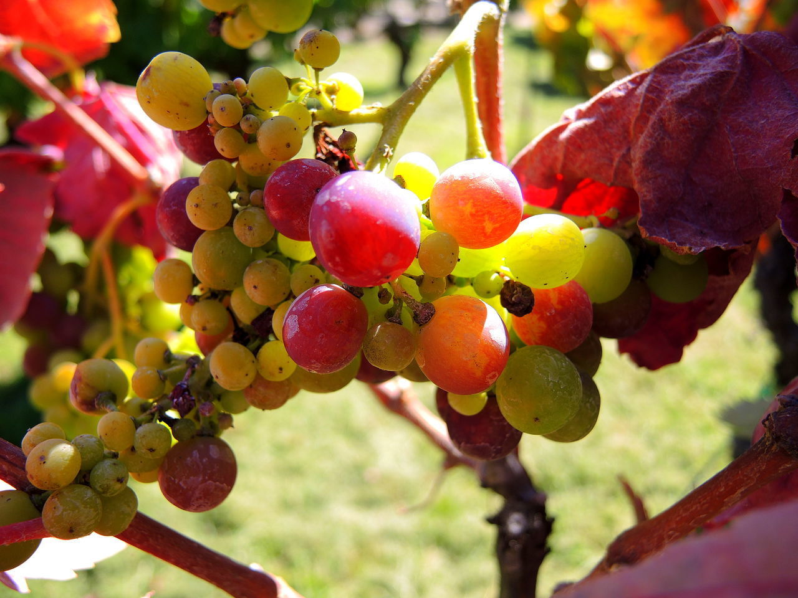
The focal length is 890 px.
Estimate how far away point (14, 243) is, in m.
0.241
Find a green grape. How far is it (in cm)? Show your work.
Position in the image: (538, 390)
Edge pixels: (535, 433), (542, 345)
Size in the image = √((542 − 535)² + (433 − 345)²) = 88 px
Real size ≈ 1.4 cm
Distance = focal length × real size / size in the image = 890 × 1.4 / 88 = 14.2 cm
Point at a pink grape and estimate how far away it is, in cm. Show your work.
Position in the image: (364, 229)
Edge pixels: (336, 177), (391, 280)
Size in the image = √((391 − 336)² + (280 − 177)²) = 117 px
Real size ≈ 1.6 cm
Distance = focal length × real size / size in the image = 890 × 1.6 / 117 = 12.2 cm
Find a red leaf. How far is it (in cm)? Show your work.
Position in the image: (100, 172)
Edge pixels: (87, 86), (133, 244)
Size in the image = √((133 − 87)² + (244 − 86)²) = 165 px
Real size ≈ 5.0 cm
Distance = focal length × real size / size in the image = 890 × 5.0 / 165 = 27.0 cm
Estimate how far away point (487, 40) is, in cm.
18.0
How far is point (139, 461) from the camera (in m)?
0.145
